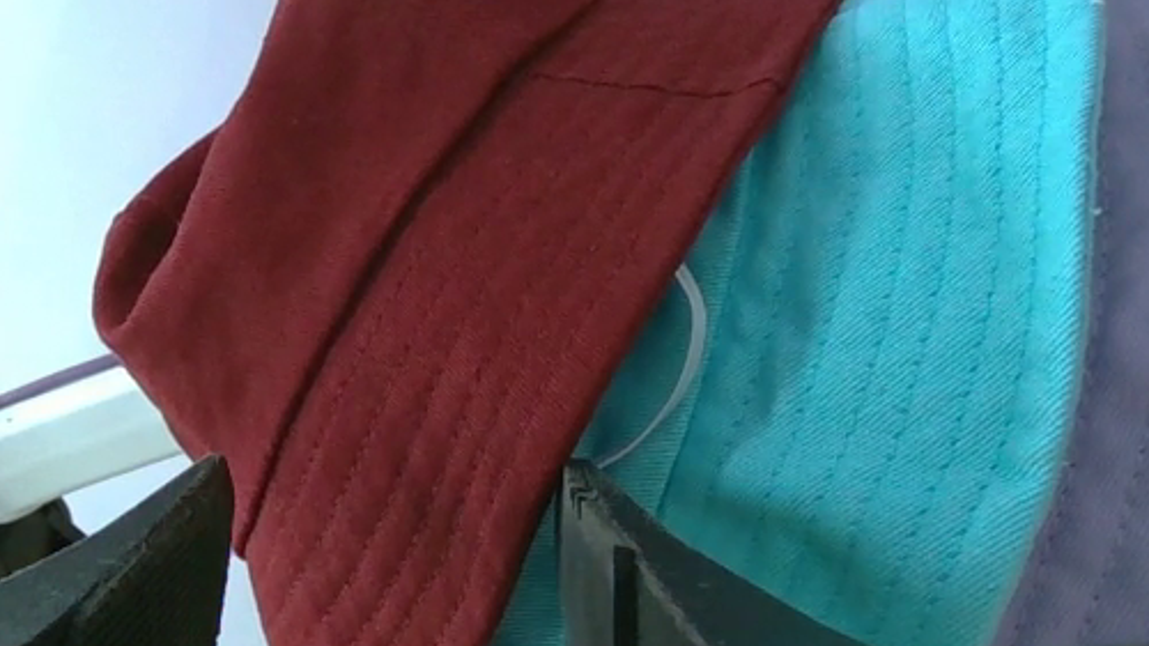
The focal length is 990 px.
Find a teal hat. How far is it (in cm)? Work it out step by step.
Pixel: (849, 463)
Endpoints: (746, 161), (1084, 338)
Size in pixels = sqrt((1084 - 746)^2 + (338 - 161)^2) = 382 px
True size: about 5.1 cm
Depth = focal length * true size / size in pixels = 990 * 5.1 / 382 = 13.2 cm
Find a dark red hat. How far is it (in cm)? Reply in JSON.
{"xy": [387, 263], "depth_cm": 16.2}
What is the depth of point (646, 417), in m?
0.145
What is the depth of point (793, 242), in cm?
14.1
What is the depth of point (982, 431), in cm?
12.2
